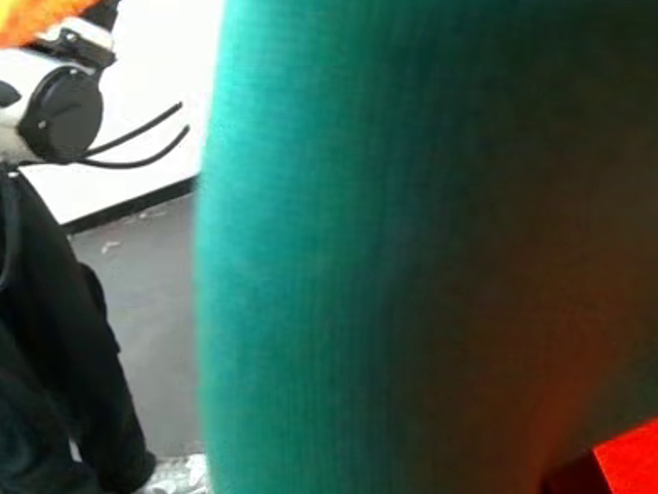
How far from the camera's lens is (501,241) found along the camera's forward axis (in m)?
0.052

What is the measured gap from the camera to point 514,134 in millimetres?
50

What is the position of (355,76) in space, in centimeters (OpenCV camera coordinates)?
(0.2, -1.2, 4.6)

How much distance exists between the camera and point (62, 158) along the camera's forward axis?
0.365m

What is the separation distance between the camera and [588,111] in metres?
0.052

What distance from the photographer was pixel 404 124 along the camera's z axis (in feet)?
0.155

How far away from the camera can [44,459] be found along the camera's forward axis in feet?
2.954

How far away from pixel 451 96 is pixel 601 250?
2.2 cm

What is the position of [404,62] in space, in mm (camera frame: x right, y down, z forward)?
(5, -13, 46)

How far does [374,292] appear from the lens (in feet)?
0.160

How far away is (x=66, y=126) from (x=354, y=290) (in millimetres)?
351

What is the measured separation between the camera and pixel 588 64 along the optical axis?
5.0cm

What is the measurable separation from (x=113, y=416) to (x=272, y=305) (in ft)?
3.407

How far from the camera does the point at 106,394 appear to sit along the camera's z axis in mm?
984

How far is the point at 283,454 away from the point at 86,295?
95.0cm

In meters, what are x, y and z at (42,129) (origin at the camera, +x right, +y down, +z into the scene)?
(-0.153, -0.063, 0.353)
